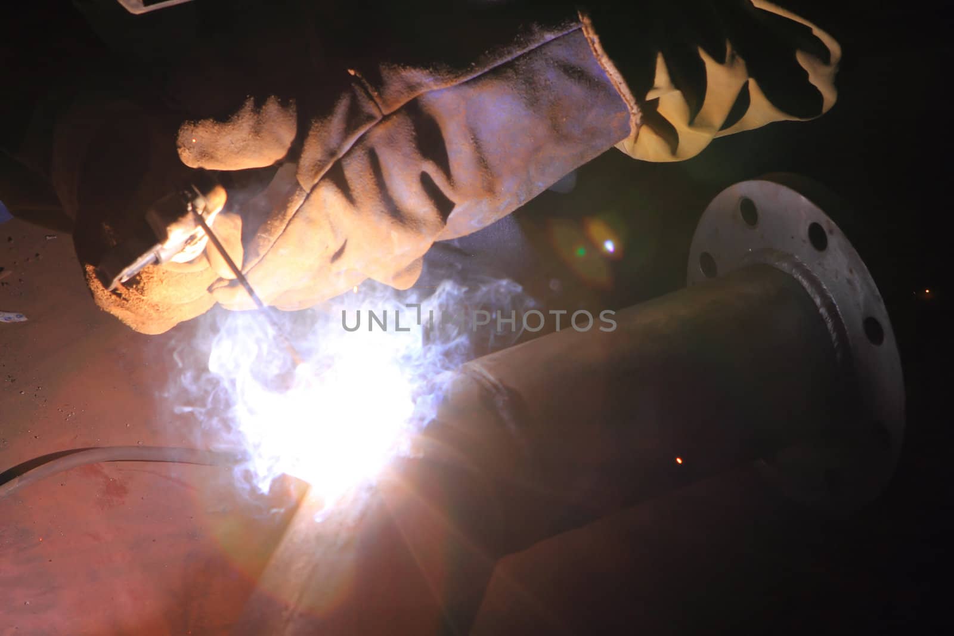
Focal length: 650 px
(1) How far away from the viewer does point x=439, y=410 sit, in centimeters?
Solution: 35.3 centimeters
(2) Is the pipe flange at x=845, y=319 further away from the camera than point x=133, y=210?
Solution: yes
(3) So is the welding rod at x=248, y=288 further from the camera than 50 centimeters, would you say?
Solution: no
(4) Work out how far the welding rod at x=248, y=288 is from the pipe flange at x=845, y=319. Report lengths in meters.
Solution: 0.361 meters
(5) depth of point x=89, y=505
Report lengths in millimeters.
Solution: 589 millimeters
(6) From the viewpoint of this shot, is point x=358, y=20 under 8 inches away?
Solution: no
